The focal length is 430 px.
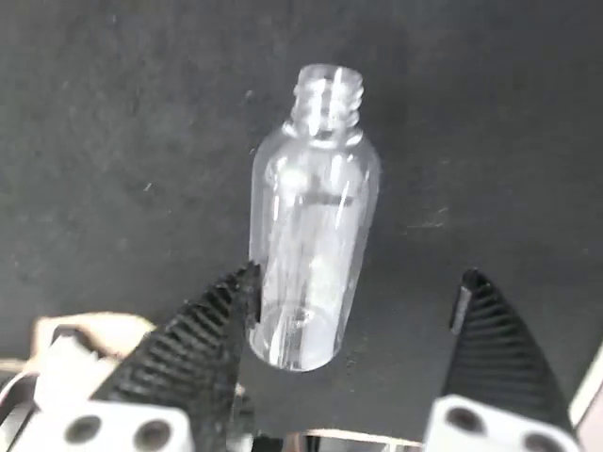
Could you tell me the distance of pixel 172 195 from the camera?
0.571 feet

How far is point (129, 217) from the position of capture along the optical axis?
18.4 centimetres

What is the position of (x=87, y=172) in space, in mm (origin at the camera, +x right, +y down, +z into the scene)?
(-85, -20, 174)

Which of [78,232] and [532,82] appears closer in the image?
[532,82]

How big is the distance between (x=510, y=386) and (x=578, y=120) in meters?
0.095

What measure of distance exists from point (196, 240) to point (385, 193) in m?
0.083

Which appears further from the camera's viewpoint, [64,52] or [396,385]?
[396,385]

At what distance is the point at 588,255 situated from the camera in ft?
0.529

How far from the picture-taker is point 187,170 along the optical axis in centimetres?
16.7

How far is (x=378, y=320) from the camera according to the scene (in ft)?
0.642

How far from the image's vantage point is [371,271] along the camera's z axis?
0.181 m

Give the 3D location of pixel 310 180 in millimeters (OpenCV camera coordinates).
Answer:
(4, -11, 118)

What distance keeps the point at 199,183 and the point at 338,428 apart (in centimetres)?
16.7

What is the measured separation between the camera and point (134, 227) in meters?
0.187

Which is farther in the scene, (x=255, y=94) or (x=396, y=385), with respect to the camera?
(x=396, y=385)

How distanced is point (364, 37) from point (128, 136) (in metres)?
0.093

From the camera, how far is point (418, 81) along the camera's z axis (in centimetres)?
13.6

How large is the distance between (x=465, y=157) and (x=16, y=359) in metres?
0.275

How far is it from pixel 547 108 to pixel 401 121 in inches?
1.76

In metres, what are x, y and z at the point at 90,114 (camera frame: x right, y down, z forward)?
(-0.076, -0.039, 0.159)

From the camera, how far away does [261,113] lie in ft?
0.489
